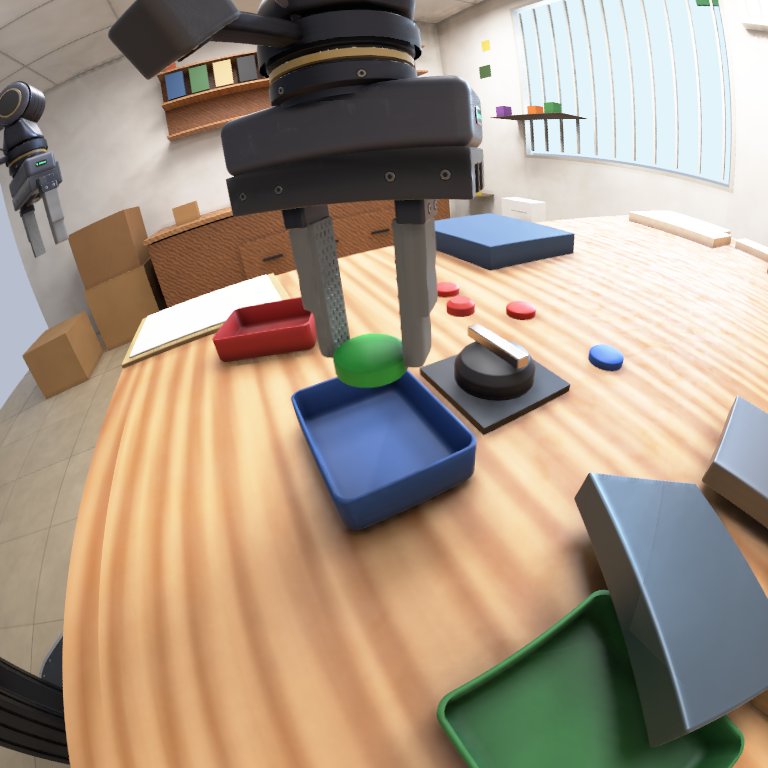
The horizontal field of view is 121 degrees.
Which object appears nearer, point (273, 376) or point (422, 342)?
point (422, 342)

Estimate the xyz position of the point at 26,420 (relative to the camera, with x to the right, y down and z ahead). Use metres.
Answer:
(-2.728, 0.278, 1.800)

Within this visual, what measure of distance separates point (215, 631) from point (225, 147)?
0.259 meters

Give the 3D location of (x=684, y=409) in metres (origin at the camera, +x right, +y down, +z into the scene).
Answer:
(0.286, 0.024, 0.262)

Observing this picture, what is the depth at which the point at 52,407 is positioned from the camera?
74.50 inches

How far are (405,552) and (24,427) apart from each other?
10.091 feet

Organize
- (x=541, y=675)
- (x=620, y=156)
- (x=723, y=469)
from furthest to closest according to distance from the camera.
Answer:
(x=620, y=156), (x=723, y=469), (x=541, y=675)

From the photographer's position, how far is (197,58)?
2092 mm

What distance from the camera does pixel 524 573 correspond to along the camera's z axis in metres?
0.181

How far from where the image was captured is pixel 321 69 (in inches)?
3.65

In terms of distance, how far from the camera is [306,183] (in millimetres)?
130

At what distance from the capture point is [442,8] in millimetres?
2251

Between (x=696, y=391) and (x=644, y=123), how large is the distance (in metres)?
2.712

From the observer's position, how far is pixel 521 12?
1.824 metres

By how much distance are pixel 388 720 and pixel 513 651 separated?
0.073 m

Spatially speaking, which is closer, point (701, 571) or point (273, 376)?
point (701, 571)

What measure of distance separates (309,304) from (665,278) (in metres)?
0.697

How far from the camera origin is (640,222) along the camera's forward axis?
0.955m

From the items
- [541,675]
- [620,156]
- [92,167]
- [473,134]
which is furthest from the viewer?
[92,167]

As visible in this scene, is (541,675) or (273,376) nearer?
(541,675)

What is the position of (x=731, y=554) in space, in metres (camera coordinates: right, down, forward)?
(0.194, 0.095, 0.119)

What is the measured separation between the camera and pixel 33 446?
1.530 m

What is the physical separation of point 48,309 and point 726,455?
4517mm
